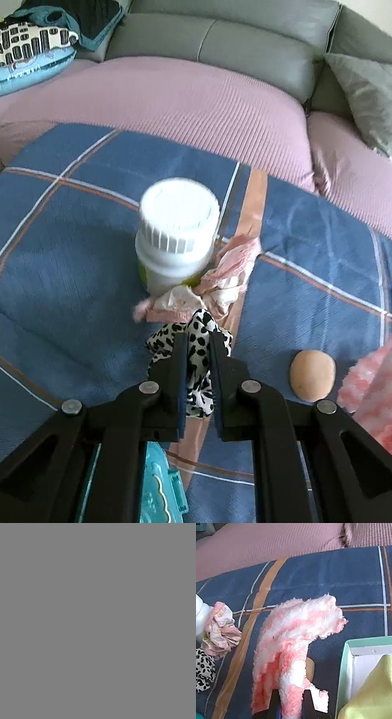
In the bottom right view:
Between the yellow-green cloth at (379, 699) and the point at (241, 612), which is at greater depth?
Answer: The point at (241, 612)
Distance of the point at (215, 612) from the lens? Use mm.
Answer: 261 millimeters
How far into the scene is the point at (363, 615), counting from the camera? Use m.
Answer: 0.246 meters
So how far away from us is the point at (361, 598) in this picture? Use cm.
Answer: 26.3 centimeters
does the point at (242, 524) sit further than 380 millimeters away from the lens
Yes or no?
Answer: Yes
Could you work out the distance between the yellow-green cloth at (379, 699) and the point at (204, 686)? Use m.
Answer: 0.211 meters
